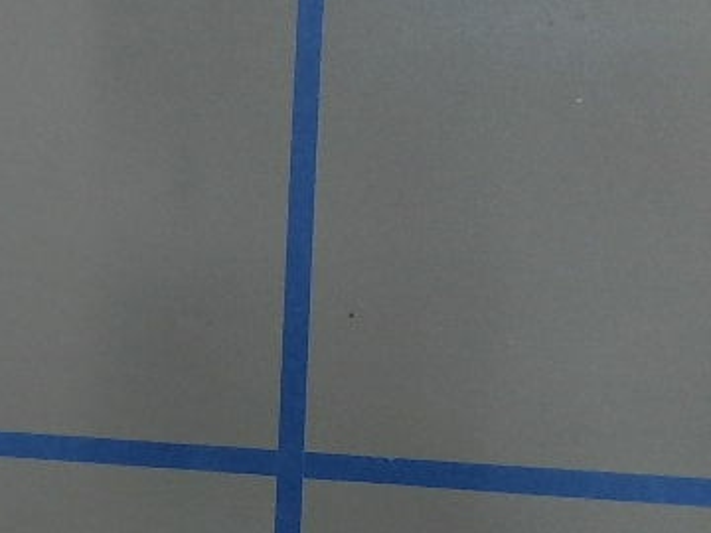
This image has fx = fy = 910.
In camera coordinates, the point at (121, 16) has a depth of 35.0 centimetres.
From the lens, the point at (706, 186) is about 33.3 centimetres away.
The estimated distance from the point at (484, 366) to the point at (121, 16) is 19.4 centimetres.
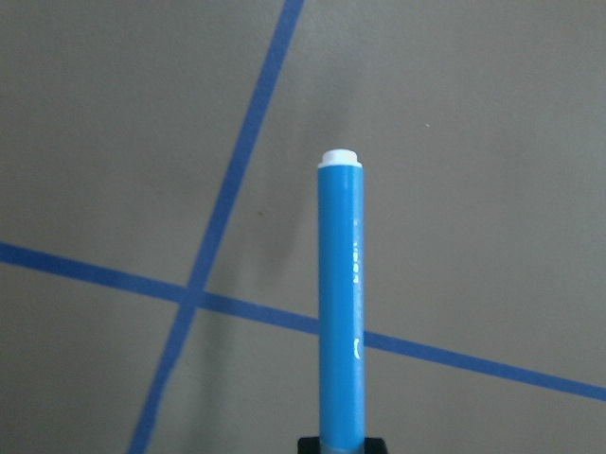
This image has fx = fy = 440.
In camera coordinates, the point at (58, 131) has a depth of 21.8 centimetres.
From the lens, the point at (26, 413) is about 23.2 centimetres away.
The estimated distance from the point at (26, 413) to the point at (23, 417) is 0.3 centimetres.
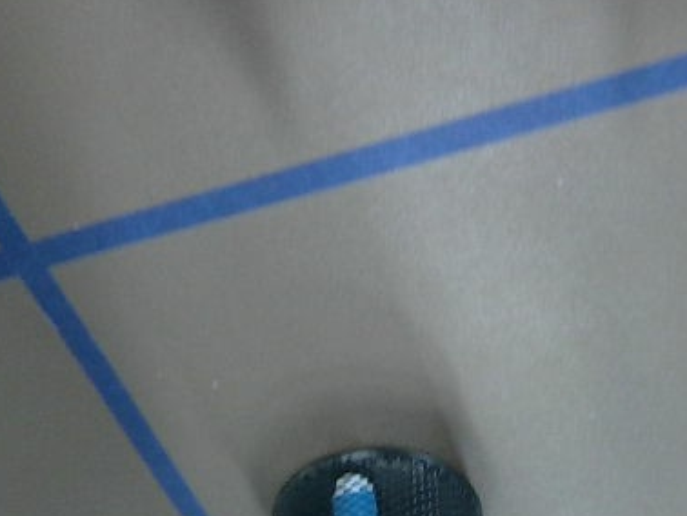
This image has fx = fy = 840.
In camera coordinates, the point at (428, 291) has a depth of 27.1 centimetres.
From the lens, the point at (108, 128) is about 24.6 centimetres away.
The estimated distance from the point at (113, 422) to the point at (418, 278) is 12.5 centimetres.
